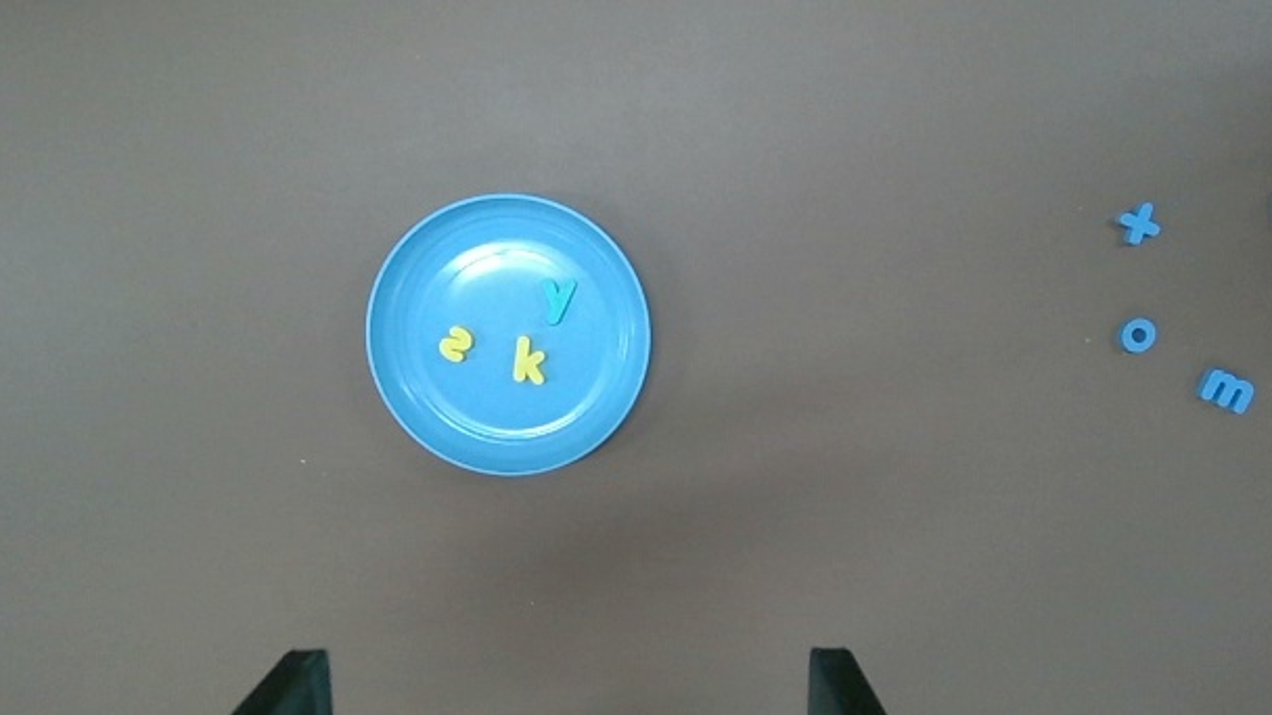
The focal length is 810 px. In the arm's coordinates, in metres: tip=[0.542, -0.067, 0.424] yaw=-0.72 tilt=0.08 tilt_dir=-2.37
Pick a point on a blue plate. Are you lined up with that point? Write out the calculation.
Blue plate: at (507, 314)
Spot straight below the gripper: (612, 346)
Offset right in the picture ≈ -0.075 m
Offset up in the picture ≈ 0.025 m
Picture right, in the arm's axes = (cos(yaw), sin(yaw)) = (cos(-0.72), sin(-0.72)) = (0.752, -0.659)
Picture up, in the arm's axes = (-sin(yaw), cos(yaw)) = (0.659, 0.752)
Move = offset right * picture right + offset up * picture up = -0.075 * (0.752, -0.659) + 0.025 * (0.659, 0.752) = (-0.040, 0.068) m
Target = tip + move = (0.542, -0.067) + (-0.040, 0.068) = (0.502, 0.001) m
Distance to move = sqrt((-0.040)^2 + 0.068^2) = 0.079 m
Lined up (within 0.02 m)? 0.079 >= 0.02, so no
